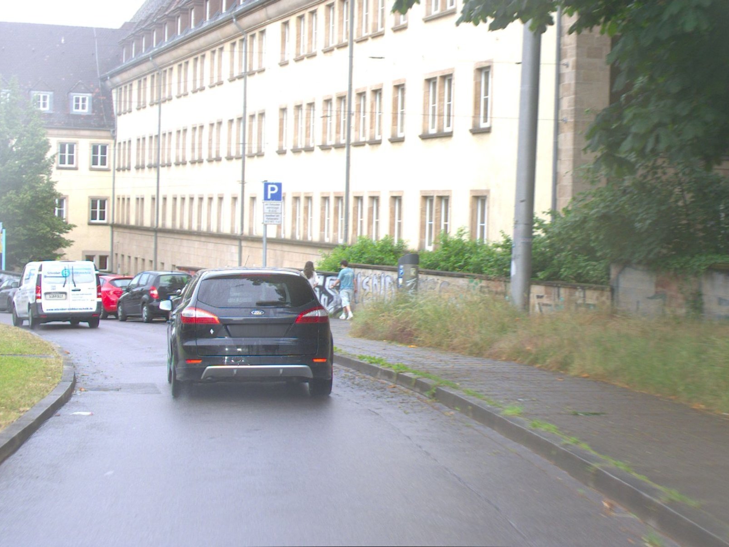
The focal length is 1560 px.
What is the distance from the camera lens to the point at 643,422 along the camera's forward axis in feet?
43.8

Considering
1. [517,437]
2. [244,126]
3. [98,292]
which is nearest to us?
[517,437]

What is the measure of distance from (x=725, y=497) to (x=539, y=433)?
3436 mm

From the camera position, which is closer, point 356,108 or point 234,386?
point 234,386

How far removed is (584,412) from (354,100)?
155ft

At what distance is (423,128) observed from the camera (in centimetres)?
5305

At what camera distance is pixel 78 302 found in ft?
138

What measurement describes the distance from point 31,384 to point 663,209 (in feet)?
56.9

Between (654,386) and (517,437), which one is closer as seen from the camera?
(517,437)

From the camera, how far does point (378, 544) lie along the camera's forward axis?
850 centimetres

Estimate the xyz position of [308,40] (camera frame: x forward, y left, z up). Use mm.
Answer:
(66852, 2410, 9913)

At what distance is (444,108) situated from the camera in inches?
2036

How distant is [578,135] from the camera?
4147 cm

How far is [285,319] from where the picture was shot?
54.1 ft

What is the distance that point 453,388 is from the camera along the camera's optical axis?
17196mm

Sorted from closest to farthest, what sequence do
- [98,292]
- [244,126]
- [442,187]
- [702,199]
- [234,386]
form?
[234,386] → [702,199] → [98,292] → [442,187] → [244,126]

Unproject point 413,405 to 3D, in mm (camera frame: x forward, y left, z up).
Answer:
(16776, -519, -1410)

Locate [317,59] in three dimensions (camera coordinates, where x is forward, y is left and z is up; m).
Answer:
(65.44, 1.97, 8.88)

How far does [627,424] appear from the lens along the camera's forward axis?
1332cm

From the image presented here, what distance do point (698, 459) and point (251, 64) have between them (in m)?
67.1

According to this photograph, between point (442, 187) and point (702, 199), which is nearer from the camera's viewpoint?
point (702, 199)

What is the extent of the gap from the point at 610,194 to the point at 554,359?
14.9 metres

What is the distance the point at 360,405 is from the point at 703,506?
8.12m
